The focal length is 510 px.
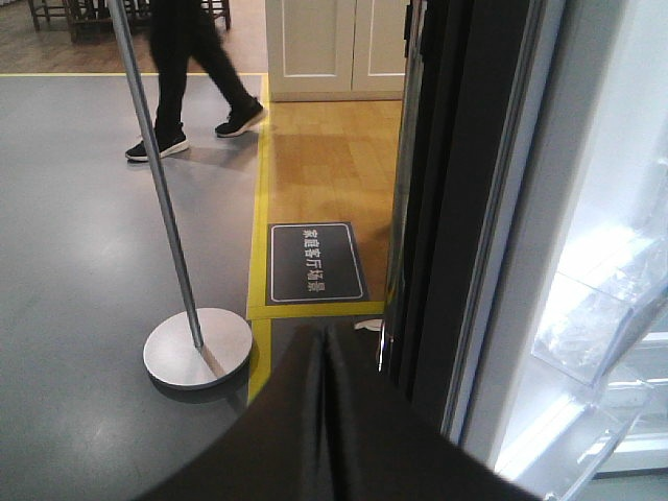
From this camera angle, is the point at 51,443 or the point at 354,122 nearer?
the point at 51,443

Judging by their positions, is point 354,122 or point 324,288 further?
point 354,122

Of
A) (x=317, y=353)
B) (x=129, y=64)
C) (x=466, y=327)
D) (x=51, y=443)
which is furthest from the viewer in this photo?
(x=51, y=443)

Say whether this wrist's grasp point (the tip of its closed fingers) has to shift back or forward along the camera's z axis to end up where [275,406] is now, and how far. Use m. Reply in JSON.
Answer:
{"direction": "back", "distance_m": 0.039}

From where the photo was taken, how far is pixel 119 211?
200.6 centimetres

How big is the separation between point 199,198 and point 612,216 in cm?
176.7

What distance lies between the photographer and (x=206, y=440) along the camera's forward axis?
1.151 m

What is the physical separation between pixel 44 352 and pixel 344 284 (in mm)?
856

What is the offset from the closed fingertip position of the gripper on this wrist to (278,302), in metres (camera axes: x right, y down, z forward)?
(-0.134, 0.191, 1.424)

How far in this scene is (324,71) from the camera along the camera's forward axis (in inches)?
120.17

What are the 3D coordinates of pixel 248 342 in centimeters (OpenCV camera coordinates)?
(-19.3, 29.9, 134.9)

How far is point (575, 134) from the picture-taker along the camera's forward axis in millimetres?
318

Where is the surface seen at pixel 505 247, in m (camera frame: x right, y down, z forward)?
(0.134, 0.014, 0.380)

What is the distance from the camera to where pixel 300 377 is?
9.0cm

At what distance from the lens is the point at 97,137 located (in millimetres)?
2631

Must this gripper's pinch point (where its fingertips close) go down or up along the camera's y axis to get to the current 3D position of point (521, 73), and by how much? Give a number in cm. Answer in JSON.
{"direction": "up", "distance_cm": 12.3}

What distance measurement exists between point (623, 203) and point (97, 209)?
191.3 cm

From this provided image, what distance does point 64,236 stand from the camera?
73.40 inches

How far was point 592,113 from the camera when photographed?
12.11 inches

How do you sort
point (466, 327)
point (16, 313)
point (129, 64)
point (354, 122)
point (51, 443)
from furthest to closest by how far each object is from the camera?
point (354, 122) → point (16, 313) → point (51, 443) → point (129, 64) → point (466, 327)

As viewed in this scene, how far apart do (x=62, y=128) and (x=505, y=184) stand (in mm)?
2861

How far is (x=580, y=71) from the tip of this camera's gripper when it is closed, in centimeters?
26.5

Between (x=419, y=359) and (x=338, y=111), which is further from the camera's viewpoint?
(x=338, y=111)

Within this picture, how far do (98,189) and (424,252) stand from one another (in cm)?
201.5

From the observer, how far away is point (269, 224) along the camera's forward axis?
6.270 ft

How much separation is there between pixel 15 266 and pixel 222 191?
0.787m

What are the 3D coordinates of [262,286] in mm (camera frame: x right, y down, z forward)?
(-188, 182, 1609)
